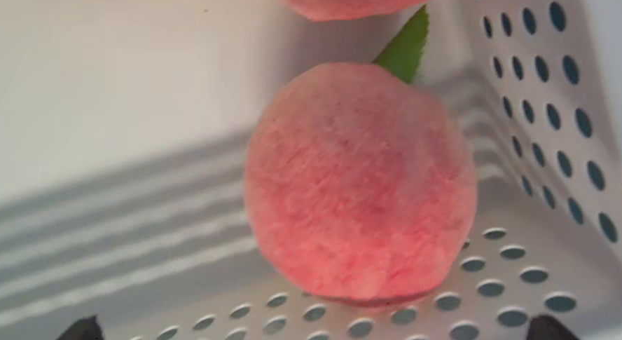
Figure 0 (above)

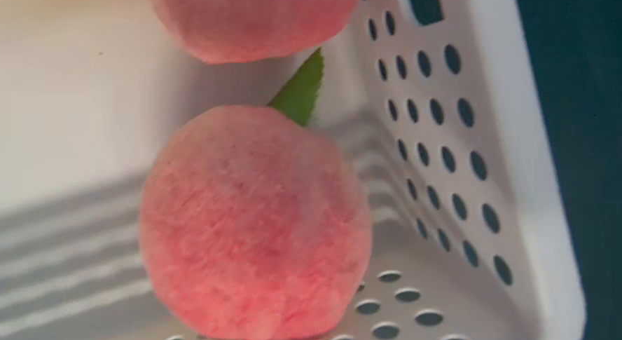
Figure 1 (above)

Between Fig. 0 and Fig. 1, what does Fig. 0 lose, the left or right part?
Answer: right
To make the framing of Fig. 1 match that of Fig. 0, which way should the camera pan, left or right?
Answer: left
